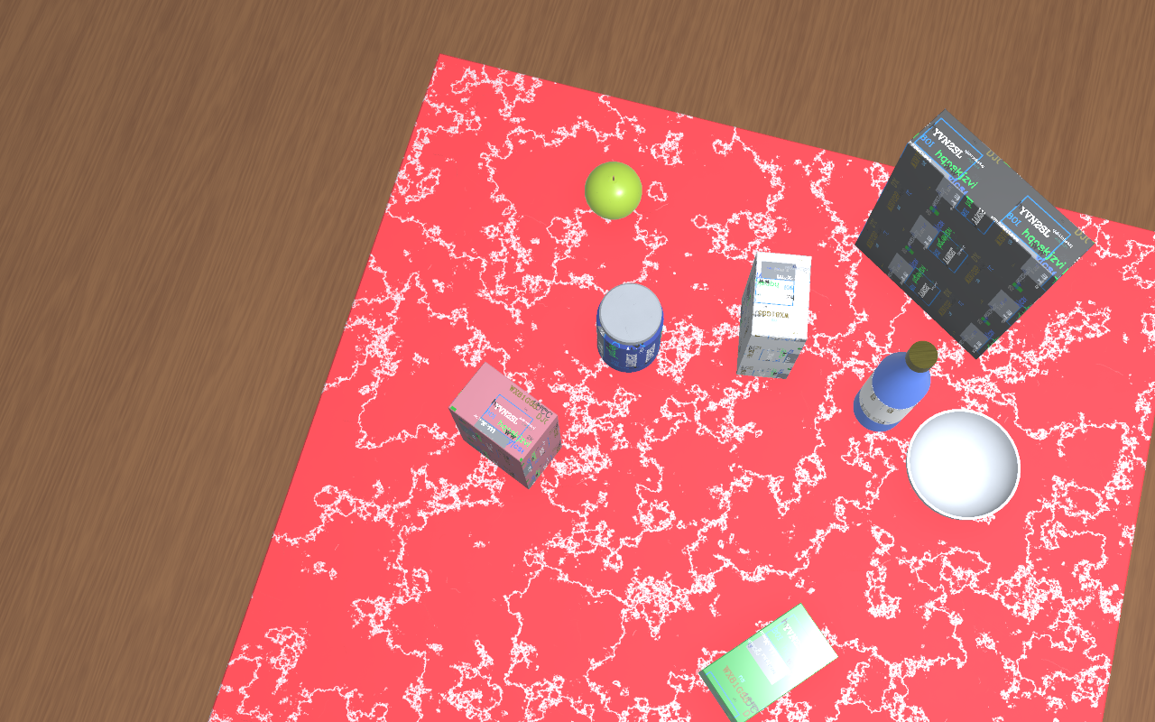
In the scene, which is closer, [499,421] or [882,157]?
[499,421]

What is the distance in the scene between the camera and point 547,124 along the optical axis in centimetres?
168.5

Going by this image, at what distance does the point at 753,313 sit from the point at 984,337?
0.30 meters

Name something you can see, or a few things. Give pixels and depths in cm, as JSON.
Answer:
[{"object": "bottle", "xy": [895, 387], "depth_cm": 141.8}, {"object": "box", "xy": [967, 235], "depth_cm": 138.7}]

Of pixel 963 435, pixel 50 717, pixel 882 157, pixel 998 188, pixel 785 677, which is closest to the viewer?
pixel 998 188

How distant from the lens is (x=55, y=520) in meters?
2.50

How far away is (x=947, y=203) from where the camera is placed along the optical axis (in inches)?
54.03

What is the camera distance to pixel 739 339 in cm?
159.0

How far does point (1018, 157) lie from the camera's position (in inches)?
105.04

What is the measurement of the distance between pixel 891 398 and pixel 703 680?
0.38 meters

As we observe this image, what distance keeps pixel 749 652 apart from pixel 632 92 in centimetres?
155.9

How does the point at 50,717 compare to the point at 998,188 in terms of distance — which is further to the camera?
the point at 50,717

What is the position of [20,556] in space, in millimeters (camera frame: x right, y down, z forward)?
(-1056, 370, 2482)

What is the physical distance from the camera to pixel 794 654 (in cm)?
143.4

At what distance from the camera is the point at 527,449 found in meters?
1.40

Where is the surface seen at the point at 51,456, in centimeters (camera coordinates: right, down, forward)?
(-101.6, 18.4, 253.4)

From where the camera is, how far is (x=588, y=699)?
149.0 cm

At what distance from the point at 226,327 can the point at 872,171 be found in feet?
4.71
